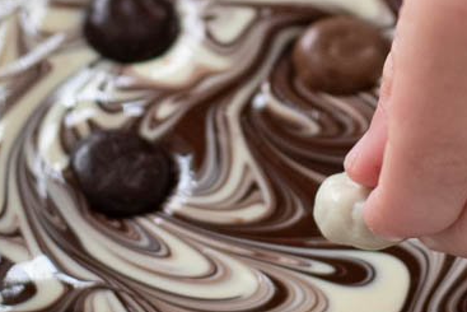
**The dark chocolate covered ball near (121, 173) width?**
1.7 centimeters.

**How much distance separates the camera from the dark chocolate covered ball near (121, 173)?**
38.8 centimeters.

